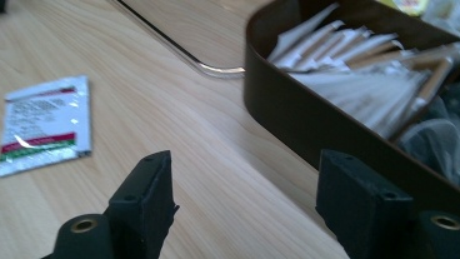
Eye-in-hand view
<question>I need the width of the thin silvery packet. Use a full sentence.</question>
<answer>The estimated width of the thin silvery packet is 7.1 centimeters.</answer>
<question>How far does the camera sit from the thin silvery packet? Use a full sentence.</question>
<answer>The depth of the thin silvery packet is 21.5 centimeters.</answer>
